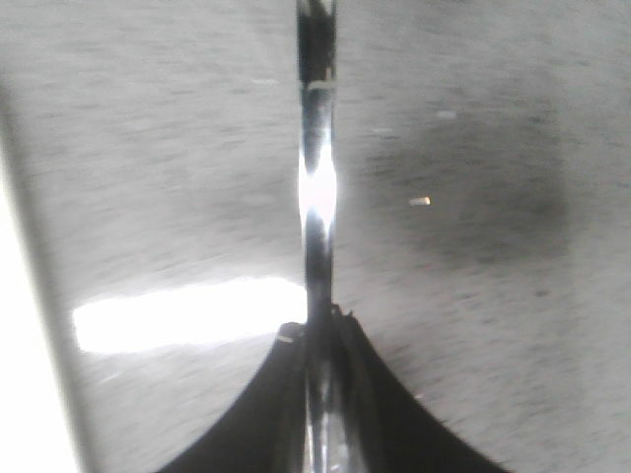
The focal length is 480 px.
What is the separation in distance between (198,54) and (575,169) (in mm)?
162

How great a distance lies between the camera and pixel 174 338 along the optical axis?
216 mm

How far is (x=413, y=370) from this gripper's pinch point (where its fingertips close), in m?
0.111

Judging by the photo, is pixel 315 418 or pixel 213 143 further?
pixel 213 143

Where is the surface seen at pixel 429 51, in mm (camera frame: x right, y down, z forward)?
(47, -70, 198)

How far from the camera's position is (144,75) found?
20.3 cm

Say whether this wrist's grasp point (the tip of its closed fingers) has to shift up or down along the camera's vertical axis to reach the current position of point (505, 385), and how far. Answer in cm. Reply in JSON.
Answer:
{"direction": "down", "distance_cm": 3.8}

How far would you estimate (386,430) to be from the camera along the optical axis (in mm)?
70

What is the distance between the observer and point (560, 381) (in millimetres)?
212

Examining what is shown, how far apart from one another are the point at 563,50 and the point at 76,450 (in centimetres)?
26.9

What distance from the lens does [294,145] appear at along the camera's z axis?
0.205 metres

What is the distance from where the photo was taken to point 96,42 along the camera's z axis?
0.202 meters

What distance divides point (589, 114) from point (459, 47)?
0.194ft

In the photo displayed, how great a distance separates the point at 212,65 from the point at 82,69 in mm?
54

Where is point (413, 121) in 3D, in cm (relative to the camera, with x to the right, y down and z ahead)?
(4.2, -4.3, 20.2)

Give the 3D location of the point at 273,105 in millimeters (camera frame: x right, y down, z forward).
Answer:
(-16, -50, 203)

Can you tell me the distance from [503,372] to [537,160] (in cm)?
9.2

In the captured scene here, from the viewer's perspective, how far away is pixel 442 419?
21.6cm

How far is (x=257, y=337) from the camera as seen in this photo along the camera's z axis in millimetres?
215

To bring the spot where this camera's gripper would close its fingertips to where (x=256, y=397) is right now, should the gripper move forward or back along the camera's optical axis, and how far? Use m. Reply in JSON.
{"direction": "back", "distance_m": 0.036}

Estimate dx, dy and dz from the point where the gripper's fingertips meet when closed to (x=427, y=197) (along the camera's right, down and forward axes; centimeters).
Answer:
(4.5, -4.4, 8.8)

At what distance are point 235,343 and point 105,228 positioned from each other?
2.96 inches

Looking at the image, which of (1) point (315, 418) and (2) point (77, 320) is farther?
(2) point (77, 320)

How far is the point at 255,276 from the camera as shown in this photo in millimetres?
212
